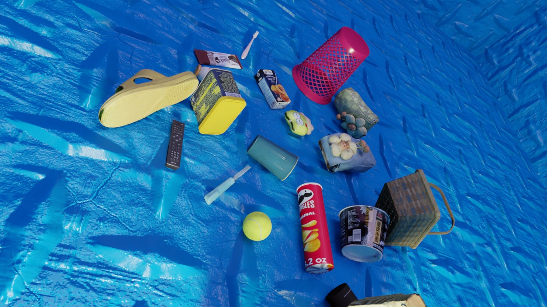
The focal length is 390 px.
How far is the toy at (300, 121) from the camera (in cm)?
121.4
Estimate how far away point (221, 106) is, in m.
0.935
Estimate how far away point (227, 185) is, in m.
0.929
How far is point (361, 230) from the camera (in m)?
0.983
